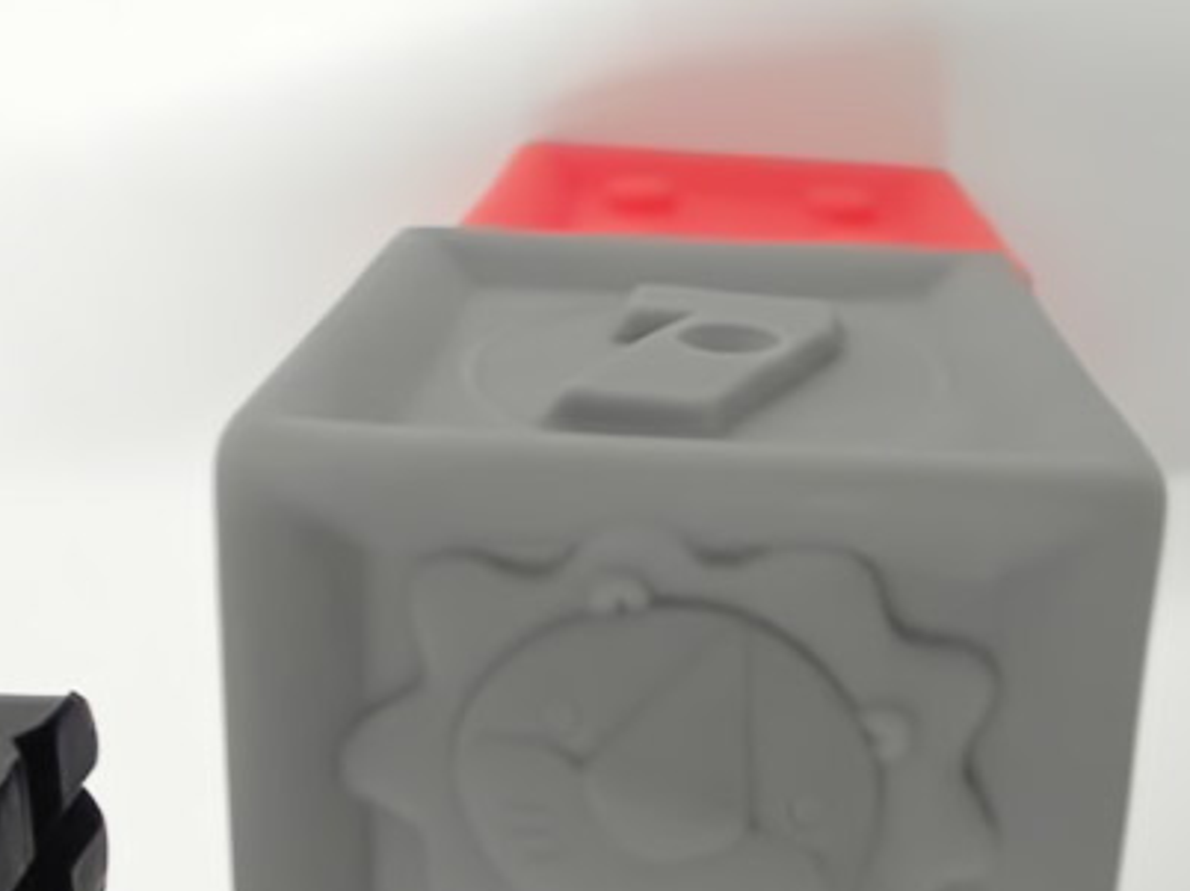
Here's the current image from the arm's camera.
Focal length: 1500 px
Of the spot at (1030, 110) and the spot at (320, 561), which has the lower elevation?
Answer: the spot at (1030, 110)
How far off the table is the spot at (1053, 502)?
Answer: 104 mm
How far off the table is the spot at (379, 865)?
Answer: 104 mm
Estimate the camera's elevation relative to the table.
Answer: 182 mm
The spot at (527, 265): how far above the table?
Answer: 60 mm
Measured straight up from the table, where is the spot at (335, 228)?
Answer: 0 mm
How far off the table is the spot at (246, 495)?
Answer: 104 mm
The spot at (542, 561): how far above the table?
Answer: 103 mm
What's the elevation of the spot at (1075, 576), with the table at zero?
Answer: 104 mm
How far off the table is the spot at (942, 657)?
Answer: 103 mm
